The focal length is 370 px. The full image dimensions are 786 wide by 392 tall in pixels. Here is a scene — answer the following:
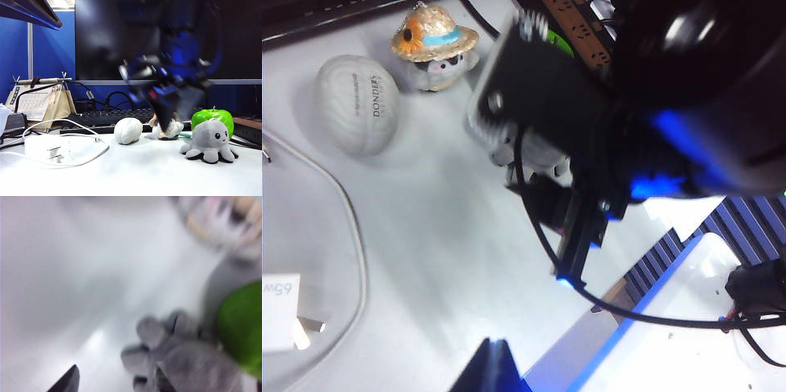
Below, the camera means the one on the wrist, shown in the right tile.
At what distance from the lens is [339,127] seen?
10.36 inches

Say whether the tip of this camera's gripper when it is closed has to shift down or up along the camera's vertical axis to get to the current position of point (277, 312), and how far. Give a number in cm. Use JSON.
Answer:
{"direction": "down", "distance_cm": 2.7}

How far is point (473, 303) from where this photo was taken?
30.0 cm

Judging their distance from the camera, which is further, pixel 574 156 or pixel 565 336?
pixel 565 336

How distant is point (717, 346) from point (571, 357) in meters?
0.203

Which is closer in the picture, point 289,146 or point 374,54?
point 289,146

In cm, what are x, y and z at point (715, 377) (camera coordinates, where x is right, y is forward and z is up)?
(20.0, 40.4, -19.6)

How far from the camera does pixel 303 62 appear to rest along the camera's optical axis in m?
0.300

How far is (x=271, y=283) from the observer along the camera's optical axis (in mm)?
212

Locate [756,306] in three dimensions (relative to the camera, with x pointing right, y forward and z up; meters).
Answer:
(0.265, 0.440, -0.130)

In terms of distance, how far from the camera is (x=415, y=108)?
33.9 centimetres

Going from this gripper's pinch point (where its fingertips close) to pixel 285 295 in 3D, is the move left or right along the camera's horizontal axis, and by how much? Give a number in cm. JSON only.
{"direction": "left", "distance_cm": 13.1}

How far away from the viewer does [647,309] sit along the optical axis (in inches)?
15.66

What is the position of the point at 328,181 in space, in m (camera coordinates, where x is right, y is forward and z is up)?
(-0.150, 0.278, 0.012)

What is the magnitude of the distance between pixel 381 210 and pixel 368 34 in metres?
0.171

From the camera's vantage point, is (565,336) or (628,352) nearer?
(565,336)

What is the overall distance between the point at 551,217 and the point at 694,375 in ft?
0.935

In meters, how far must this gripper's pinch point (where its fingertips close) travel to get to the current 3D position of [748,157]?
0.097

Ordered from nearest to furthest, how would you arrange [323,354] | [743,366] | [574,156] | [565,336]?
[574,156] < [323,354] < [565,336] < [743,366]

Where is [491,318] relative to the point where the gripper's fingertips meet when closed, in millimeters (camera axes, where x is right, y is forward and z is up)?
(-23, 208, -61)

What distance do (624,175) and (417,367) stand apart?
0.196m

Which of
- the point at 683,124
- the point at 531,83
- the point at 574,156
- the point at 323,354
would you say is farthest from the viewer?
the point at 323,354

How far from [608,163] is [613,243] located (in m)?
0.216

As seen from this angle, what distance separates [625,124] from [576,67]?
0.039 m

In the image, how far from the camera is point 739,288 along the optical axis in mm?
455

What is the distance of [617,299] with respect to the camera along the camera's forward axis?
0.385 metres

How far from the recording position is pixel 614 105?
0.666 ft
